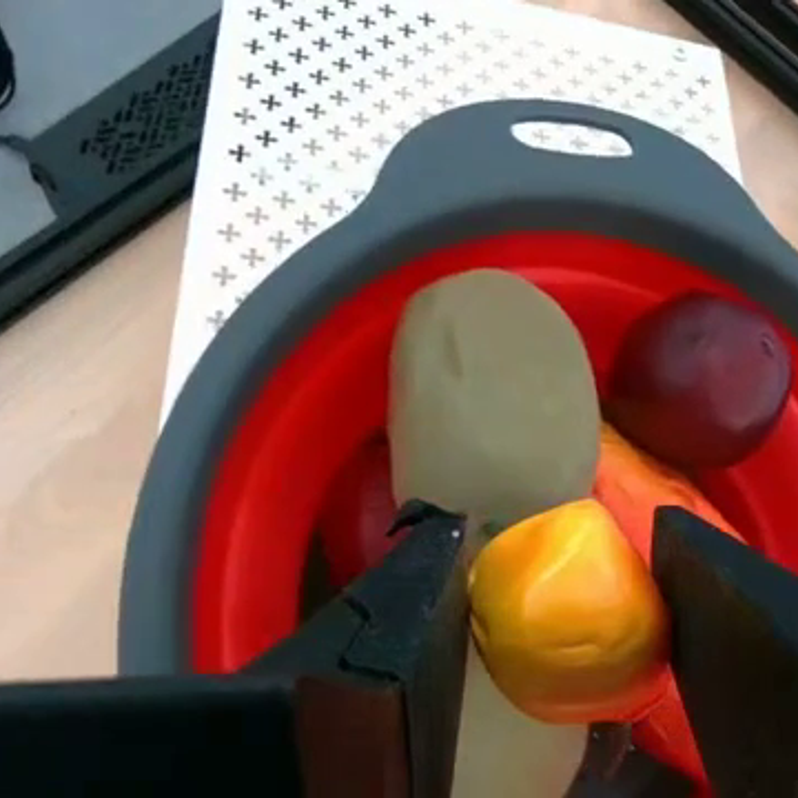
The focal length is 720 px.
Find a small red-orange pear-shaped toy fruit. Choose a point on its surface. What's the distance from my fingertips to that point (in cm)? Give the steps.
Where the fingertips would meet: at (562, 531), depth ≈ 11.0 cm
Small red-orange pear-shaped toy fruit: at (570, 630), depth ≈ 8.6 cm
Ahead = object depth − fingertip depth = 8.6 − 11.0 = -2.4 cm
Right of the fingertips ≈ -0.1 cm
Down from the fingertips ≈ 0.8 cm
Total distance = √(ahead² + right² + down²) = √((-2.4)² + (-0.1)² + 0.8²) = 2.5 cm
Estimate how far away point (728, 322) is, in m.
0.176
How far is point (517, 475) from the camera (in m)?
0.140
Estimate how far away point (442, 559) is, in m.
0.085
